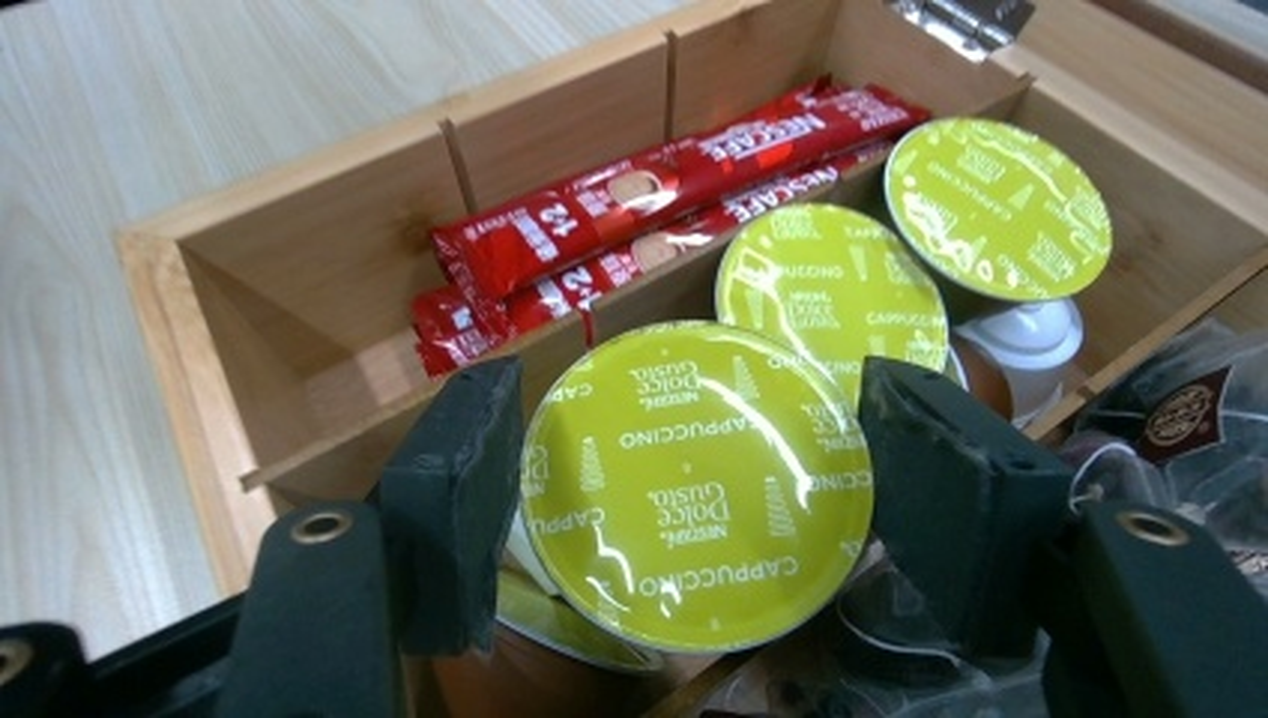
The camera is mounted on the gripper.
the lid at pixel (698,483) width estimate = 2 inches.
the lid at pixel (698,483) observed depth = 3 inches.
